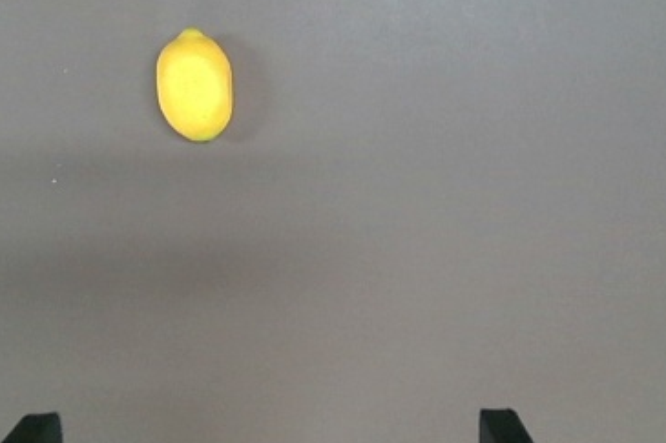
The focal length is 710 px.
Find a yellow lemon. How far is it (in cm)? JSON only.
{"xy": [194, 72], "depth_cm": 55.4}
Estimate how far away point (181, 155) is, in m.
0.619
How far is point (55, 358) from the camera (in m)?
0.648
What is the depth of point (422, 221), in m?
0.630
